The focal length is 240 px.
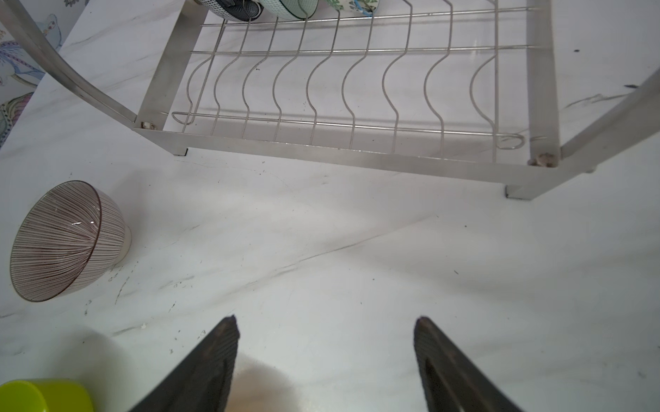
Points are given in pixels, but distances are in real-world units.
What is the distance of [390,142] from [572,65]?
182mm

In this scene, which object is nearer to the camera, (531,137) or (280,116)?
(531,137)

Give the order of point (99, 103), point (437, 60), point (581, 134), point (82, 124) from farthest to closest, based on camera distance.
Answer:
point (82, 124) > point (437, 60) > point (99, 103) > point (581, 134)

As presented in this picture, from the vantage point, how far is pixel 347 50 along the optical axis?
28.1cm

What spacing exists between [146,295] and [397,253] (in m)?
0.277

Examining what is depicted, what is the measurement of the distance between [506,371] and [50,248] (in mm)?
462

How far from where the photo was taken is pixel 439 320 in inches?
8.03

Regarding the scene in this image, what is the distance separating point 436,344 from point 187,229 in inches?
11.03

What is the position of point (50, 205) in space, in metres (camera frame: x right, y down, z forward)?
(-0.315, 0.000, 0.255)

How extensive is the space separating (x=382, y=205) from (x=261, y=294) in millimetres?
147

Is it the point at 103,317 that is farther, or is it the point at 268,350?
the point at 103,317

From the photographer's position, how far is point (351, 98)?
0.269 m

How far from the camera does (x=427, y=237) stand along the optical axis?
0.725 ft

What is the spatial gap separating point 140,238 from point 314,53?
12.03 inches

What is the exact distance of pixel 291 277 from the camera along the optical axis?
23.6cm

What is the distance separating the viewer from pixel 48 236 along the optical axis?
0.259m

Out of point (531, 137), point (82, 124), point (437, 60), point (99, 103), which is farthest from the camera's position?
point (82, 124)

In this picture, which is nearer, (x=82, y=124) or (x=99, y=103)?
(x=99, y=103)

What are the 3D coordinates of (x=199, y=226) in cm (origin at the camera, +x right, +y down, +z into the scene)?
(-15.2, 2.2, 27.1)

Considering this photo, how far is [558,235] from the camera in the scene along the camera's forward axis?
0.662 feet

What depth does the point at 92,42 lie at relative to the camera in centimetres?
40.8

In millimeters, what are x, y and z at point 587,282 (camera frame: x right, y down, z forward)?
(199, 55, 191)

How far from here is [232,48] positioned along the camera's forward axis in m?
0.328
